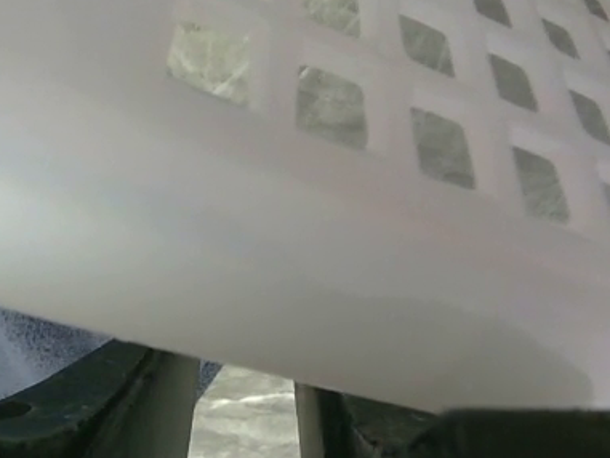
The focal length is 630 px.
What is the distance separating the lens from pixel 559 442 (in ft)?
0.11

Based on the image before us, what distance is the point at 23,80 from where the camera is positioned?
0.04 metres

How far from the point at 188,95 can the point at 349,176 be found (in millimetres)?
13

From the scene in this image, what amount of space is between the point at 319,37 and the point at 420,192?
15 millimetres

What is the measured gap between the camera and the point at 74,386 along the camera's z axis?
0.08 meters

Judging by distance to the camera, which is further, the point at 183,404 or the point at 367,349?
the point at 183,404

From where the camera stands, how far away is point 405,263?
1.78 inches

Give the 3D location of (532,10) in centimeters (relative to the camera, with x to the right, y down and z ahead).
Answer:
(2.6, -2.5, 7.4)

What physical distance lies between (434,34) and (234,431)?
0.21m

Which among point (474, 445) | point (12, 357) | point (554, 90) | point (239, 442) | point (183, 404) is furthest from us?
point (239, 442)

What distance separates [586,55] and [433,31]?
0.079 ft

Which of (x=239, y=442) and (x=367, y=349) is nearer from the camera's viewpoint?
(x=367, y=349)

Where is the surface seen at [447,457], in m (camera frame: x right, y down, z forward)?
(0.007, 0.012, 0.033)

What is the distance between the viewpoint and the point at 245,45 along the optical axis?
0.05 m

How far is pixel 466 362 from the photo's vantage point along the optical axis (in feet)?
0.17

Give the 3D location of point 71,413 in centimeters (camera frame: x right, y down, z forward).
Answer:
(-2.7, 2.2, 7.2)

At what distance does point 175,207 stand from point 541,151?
35 mm

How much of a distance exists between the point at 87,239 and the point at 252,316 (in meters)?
0.01

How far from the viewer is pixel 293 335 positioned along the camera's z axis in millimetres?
46

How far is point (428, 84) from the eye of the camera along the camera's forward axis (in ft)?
0.18

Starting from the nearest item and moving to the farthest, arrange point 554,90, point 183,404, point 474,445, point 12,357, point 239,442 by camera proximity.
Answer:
point 474,445 < point 554,90 < point 183,404 < point 12,357 < point 239,442

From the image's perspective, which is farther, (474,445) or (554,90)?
(554,90)

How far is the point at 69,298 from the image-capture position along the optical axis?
4.0 centimetres
